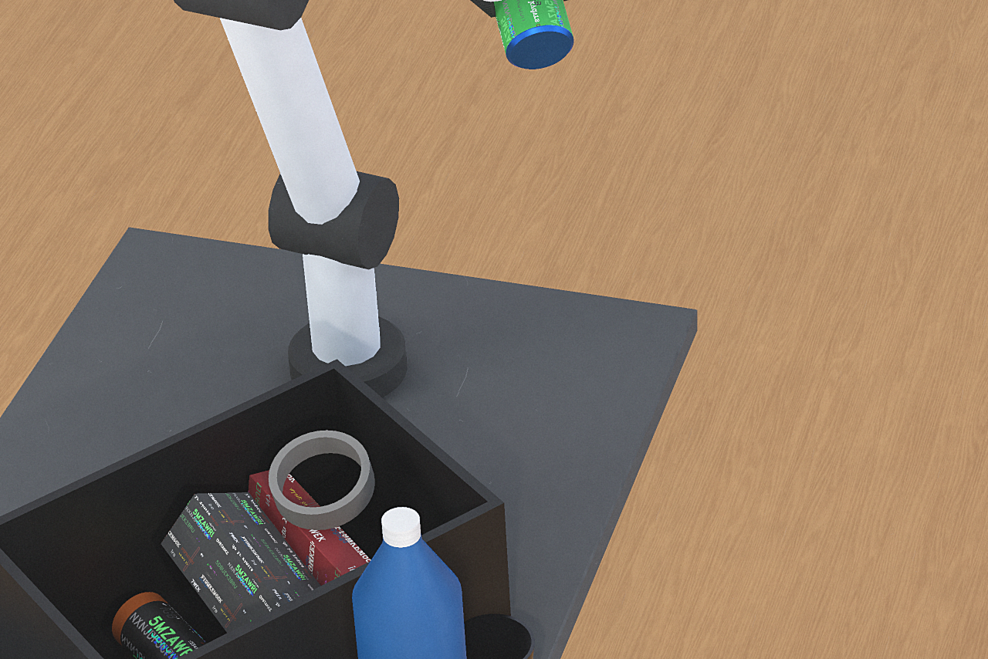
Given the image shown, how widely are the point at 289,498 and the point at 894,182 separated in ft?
7.41

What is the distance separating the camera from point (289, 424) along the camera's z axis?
286.9 cm

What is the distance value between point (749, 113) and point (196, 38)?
959 millimetres

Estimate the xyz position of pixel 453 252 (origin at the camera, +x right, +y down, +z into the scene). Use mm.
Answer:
(-62, -117, 4799)

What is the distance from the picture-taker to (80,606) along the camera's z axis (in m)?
2.82

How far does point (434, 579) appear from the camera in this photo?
8.194 ft

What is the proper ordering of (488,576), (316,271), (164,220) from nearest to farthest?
(488,576) < (316,271) < (164,220)

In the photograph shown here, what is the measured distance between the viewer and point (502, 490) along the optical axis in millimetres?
2985

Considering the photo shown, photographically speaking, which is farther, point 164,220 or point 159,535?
point 164,220

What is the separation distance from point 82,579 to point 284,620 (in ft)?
0.90

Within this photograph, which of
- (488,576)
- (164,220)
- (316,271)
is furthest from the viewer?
(164,220)

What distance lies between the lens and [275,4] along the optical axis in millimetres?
2702

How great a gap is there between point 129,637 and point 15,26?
276.2cm

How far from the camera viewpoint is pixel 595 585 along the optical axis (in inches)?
164.72

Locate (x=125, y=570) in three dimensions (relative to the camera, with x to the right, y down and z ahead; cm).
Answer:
(-33.1, 21.7, 283.4)

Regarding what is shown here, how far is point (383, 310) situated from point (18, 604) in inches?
26.21

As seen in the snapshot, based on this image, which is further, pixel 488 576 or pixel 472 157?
pixel 472 157

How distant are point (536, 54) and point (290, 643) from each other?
93.2 cm

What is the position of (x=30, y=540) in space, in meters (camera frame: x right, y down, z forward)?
(-0.403, 0.184, 2.747)

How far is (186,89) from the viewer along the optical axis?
5201mm

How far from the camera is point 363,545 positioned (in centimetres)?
292.6

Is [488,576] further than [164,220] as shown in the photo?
No

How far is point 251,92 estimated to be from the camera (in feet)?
9.32
